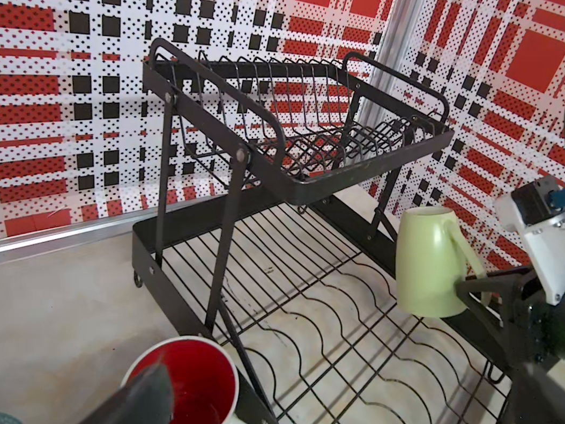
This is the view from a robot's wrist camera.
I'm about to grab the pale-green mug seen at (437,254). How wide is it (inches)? 3.5 in
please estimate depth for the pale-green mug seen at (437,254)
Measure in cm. 39.1 cm
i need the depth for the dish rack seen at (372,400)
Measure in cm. 39.3 cm
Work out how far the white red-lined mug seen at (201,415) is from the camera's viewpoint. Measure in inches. 12.7 in
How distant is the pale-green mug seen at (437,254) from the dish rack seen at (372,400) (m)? 0.164 m
